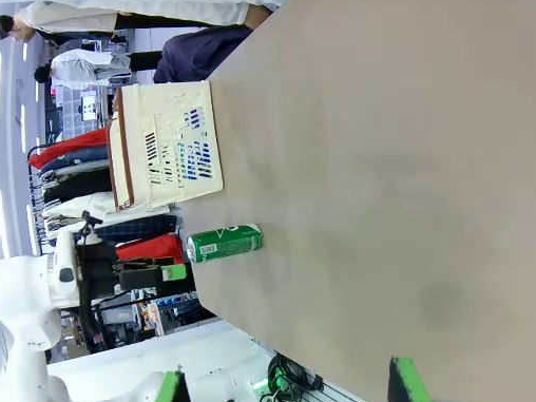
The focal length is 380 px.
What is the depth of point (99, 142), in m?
1.815
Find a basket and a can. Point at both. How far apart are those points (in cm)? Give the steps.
Basket: pixel (166, 153), depth ≈ 73.2 cm
Can: pixel (225, 243), depth ≈ 64.6 cm
Gap across the image ≈ 23.9 cm
Depth gap = 73.2 - 64.6 = 8.6 cm
Distance = √(gap across the image² + depth gap²) = √(23.9² + 8.6²) = 25.4 cm
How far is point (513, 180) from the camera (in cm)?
27.4
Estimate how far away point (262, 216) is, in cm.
68.1
